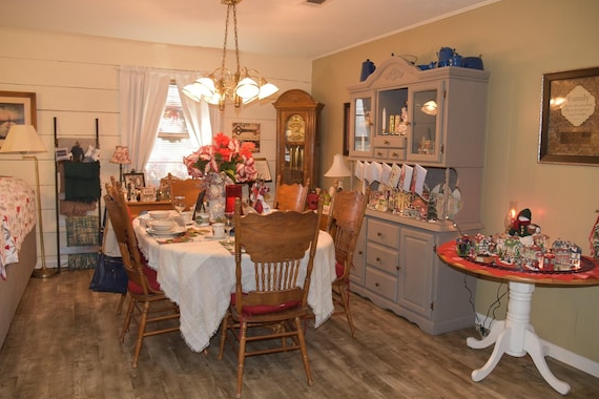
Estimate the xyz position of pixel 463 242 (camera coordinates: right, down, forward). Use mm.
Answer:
(1013, 262, 3008)

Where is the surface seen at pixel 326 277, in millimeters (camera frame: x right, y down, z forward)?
(164, 480, 2976)

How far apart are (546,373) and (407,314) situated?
45.5 inches

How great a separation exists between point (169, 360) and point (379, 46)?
350 cm

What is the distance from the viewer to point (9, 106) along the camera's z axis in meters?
4.83

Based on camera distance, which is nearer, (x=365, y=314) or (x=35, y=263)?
(x=365, y=314)

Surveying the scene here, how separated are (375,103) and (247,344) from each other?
2.27 meters

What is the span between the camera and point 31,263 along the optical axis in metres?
4.43

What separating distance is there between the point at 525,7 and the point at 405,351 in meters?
2.51

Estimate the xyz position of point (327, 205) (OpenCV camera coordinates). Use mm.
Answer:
(300, 62, 5233)

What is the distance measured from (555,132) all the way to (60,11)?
158 inches

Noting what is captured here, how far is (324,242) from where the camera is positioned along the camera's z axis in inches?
121

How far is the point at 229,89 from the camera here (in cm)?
366

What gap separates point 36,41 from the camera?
4872mm

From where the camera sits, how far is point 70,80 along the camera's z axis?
5.05 m

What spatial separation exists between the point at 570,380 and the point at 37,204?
4.85 m

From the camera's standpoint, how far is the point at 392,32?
463cm

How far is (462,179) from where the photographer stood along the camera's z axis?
3.65 m

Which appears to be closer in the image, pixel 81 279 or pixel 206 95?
pixel 206 95

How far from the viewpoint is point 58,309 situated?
155 inches

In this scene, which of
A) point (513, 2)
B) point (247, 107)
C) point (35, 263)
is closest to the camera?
point (513, 2)

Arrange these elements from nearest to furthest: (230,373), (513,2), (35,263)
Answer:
1. (230,373)
2. (513,2)
3. (35,263)

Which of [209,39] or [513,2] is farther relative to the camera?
[209,39]
